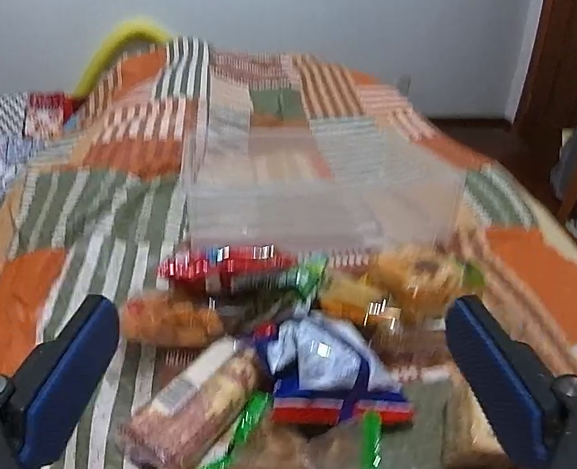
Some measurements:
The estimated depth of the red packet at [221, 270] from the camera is 0.264 m.
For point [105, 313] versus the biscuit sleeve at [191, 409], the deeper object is the biscuit sleeve at [191, 409].
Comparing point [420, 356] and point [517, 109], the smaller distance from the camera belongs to point [420, 356].
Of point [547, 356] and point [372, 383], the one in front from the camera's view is point [372, 383].
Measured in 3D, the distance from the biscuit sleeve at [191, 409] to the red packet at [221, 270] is 0.091 m.
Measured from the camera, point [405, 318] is 0.267 m away.
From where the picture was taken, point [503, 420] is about 0.075 m away.
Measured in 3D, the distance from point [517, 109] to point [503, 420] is 2.611 m.
